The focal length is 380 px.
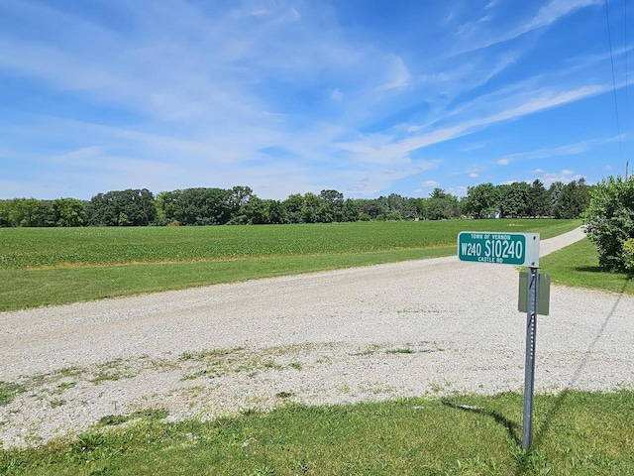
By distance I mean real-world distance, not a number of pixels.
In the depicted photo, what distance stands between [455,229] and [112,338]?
63.1m

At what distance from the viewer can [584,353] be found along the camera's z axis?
21.4 ft

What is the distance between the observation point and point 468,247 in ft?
11.3

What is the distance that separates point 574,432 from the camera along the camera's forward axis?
3723 mm

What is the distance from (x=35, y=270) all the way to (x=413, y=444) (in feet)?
65.1

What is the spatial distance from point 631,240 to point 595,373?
10478 millimetres

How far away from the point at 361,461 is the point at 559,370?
160 inches

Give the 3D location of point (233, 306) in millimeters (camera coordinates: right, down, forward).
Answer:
(-2246, 1847, 10258)

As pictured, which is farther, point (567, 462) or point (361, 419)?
point (361, 419)

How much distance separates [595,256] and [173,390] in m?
22.0

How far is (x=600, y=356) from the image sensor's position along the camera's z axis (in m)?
6.37

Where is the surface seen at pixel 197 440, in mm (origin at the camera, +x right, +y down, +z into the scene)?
(-1197, 2031, 3834)

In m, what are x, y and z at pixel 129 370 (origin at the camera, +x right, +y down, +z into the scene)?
(-2.92, 2.06, 5.96)

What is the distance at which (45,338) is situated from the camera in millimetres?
7629

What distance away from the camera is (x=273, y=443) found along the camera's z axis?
367 cm

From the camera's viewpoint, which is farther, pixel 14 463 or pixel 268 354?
pixel 268 354

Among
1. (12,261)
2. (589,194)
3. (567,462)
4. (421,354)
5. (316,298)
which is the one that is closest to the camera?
(567,462)

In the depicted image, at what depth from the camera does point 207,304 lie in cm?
1051

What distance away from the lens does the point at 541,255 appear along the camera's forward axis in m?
22.7

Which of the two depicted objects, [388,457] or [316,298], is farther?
[316,298]

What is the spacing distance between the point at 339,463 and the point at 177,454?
1488 mm

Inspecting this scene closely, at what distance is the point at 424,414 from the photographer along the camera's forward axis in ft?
13.8

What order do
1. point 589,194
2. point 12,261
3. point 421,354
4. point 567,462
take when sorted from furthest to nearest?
point 12,261
point 589,194
point 421,354
point 567,462
